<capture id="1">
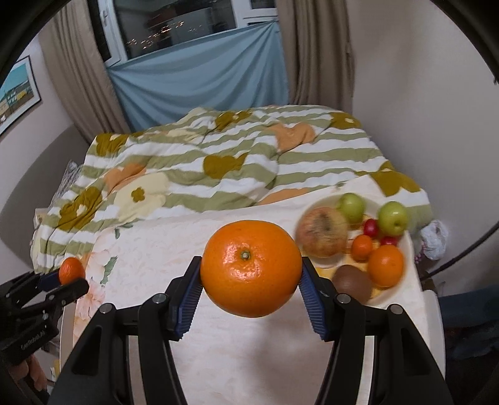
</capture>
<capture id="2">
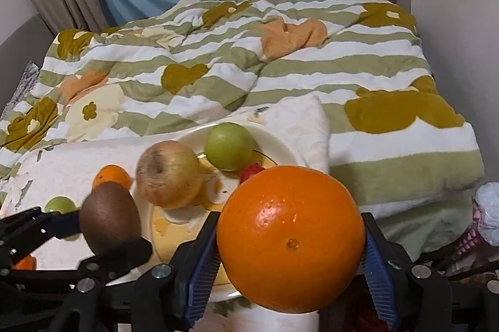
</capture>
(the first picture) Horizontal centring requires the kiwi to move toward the left.
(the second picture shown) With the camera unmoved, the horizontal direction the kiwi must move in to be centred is right.
